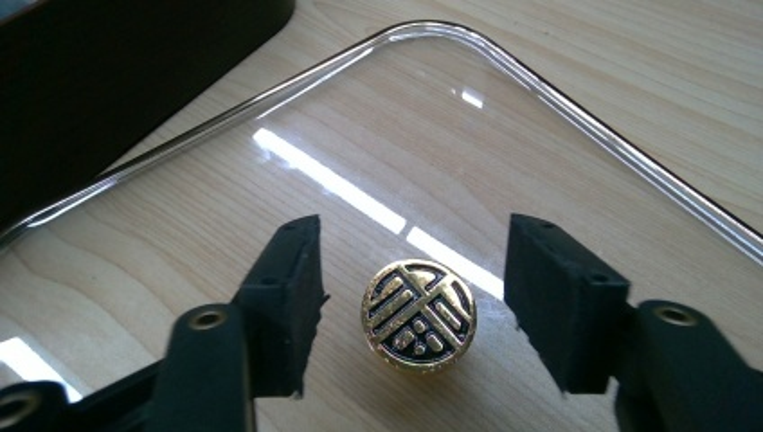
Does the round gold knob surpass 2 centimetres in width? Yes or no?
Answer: Yes
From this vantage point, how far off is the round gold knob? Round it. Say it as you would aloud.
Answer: Eleven centimetres
